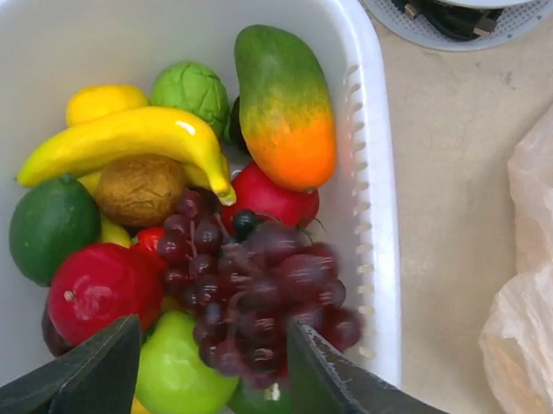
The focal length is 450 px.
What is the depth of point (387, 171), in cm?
25.1
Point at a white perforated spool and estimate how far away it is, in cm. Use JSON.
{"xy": [513, 25], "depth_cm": 39.3}
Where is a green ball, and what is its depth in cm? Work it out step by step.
Pixel: (188, 86)
Opposite edges: (158, 75), (229, 109)
Size in pixels = √((229 - 158)² + (109 - 75)²) = 79 px
Physical size ≈ 6.2 cm
Distance from the camera = focal length · physical size / size in pixels = 450 · 6.2 / 79 = 35.3 cm
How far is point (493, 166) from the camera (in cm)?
38.8
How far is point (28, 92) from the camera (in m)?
0.332
